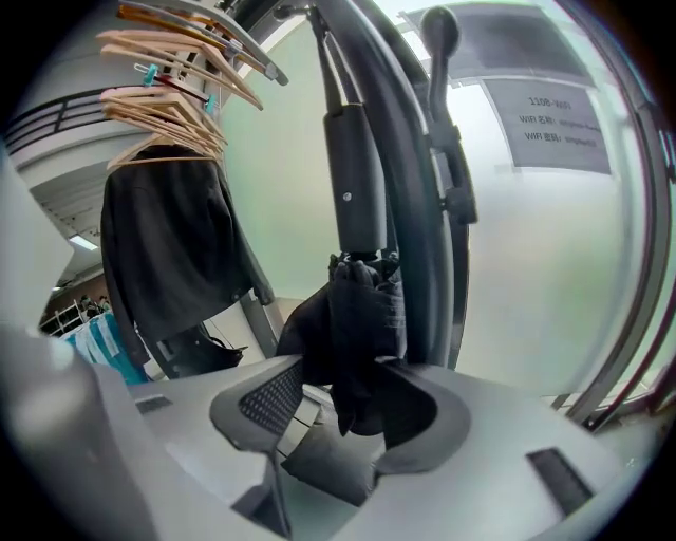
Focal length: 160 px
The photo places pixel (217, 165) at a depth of 47.8 centimeters.
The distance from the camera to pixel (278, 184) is 50.5 centimeters.
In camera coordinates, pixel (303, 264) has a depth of 58.7 centimeters.
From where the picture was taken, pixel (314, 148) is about 39.4 centimeters away.
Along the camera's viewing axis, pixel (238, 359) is 69.8 centimeters out.
